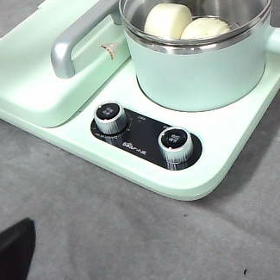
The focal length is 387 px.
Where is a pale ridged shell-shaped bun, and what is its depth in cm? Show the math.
Location: (206, 28)
Edge pixels: (185, 28), (229, 28)
Apparent span = 229 − 185 = 44 px
True span ≈ 4.7 cm
Depth = focal length × true span ÷ apparent span = 387 × 4.7 ÷ 44 = 41.3 cm
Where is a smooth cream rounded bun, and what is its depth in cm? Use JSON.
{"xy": [167, 20], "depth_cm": 42.5}
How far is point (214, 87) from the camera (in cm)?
39.6
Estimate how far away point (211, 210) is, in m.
0.405
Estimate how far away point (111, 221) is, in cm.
41.7
